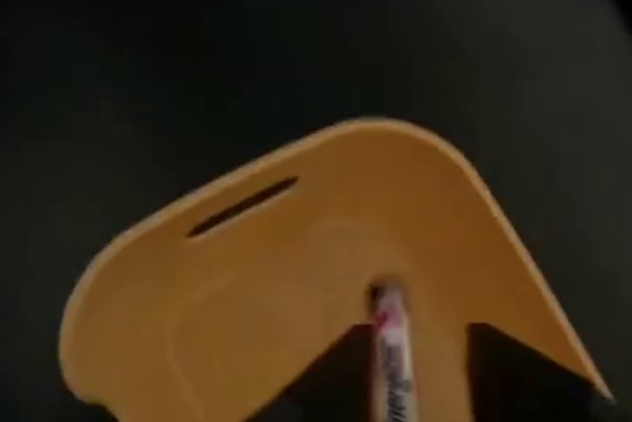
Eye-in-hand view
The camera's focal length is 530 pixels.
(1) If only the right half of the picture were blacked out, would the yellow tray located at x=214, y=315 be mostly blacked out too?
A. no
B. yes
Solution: A
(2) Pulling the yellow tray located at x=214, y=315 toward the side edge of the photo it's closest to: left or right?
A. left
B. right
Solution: A
